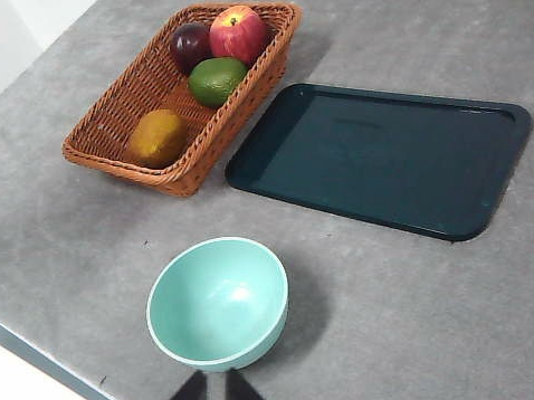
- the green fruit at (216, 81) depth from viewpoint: 58 cm
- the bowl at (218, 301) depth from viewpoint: 47 cm
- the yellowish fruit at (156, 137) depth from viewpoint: 56 cm
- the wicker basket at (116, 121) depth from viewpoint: 63 cm
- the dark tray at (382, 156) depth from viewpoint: 50 cm
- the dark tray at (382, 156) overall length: 27 cm
